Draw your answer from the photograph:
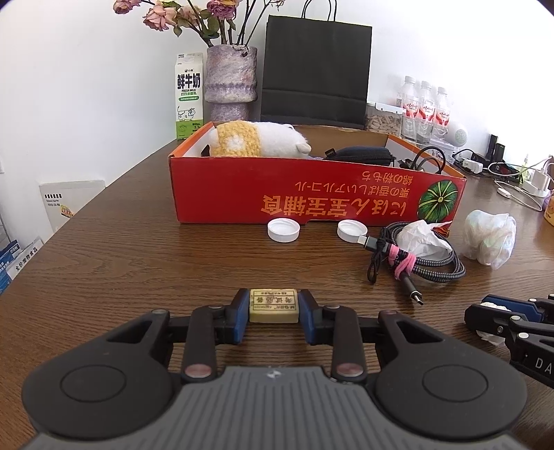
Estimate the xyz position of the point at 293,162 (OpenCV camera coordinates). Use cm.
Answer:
(1.7, -6.1, 22.3)

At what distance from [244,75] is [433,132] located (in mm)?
563

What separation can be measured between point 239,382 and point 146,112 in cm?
82.4

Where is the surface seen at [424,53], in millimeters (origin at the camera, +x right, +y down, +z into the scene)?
(449, -535, 538)

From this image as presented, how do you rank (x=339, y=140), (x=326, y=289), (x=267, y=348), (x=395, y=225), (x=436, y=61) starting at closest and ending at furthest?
1. (x=267, y=348)
2. (x=326, y=289)
3. (x=395, y=225)
4. (x=339, y=140)
5. (x=436, y=61)

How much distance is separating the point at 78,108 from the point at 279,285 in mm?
941

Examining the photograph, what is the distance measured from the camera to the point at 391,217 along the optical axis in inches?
10.37

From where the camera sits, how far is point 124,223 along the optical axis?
0.838ft

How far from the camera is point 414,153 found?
13.90 inches

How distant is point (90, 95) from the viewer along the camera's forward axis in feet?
2.012

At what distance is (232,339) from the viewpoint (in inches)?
3.77

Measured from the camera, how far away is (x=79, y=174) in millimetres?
762

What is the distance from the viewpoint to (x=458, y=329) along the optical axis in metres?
0.151

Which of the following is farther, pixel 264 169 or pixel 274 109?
pixel 274 109

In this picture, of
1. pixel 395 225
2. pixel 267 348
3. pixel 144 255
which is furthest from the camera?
pixel 395 225

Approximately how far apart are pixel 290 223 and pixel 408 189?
12.9 centimetres

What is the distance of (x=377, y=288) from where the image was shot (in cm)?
19.1

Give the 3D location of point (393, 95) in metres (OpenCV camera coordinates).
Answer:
(0.348, -0.399, 0.623)

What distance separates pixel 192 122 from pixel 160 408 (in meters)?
0.670

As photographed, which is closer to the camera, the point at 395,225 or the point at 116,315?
the point at 116,315

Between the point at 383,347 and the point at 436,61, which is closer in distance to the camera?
the point at 383,347

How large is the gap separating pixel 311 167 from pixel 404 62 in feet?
2.137

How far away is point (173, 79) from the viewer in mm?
615
